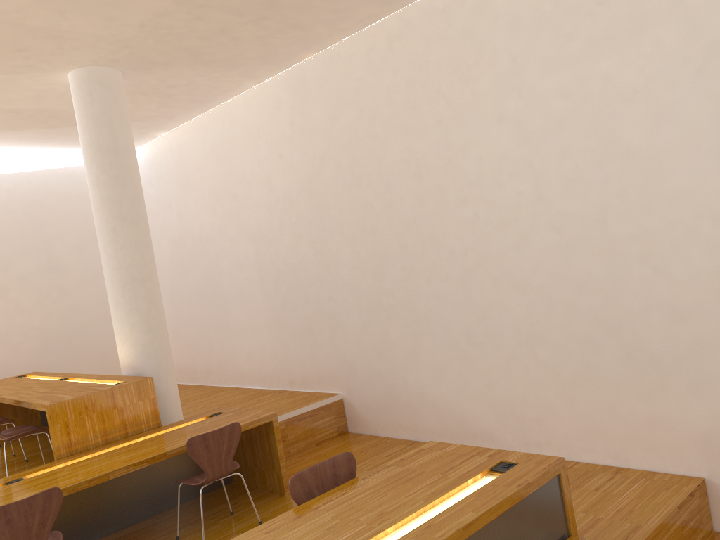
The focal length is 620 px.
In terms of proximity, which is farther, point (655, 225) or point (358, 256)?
point (358, 256)

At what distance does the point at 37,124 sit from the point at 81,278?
2.21 meters

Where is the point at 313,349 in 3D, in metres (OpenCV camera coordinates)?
(-0.45, 0.79, 6.15)

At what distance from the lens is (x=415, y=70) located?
4749 millimetres

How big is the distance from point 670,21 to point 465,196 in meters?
1.69

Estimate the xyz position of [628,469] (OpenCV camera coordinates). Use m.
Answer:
(1.68, 1.25, 3.91)

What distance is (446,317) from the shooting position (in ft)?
16.0

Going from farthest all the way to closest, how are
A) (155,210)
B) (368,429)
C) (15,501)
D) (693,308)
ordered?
(155,210) > (368,429) > (693,308) > (15,501)

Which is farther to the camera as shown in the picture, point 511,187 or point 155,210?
point 155,210

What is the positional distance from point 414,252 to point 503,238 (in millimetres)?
855

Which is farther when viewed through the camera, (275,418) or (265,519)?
(275,418)

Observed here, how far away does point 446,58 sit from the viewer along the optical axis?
14.8 ft

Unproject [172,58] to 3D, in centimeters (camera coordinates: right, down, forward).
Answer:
(-157, -177, 521)

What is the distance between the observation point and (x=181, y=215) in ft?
25.4

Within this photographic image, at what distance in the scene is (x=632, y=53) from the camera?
3.58 m

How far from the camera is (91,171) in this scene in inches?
203

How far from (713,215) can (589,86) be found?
1.05m

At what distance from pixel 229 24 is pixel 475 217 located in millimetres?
2342

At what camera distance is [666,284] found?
3617 millimetres

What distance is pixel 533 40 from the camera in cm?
402

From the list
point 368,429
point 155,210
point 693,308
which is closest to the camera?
point 693,308

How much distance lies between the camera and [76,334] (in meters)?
7.88

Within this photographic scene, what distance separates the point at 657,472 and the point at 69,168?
293 inches
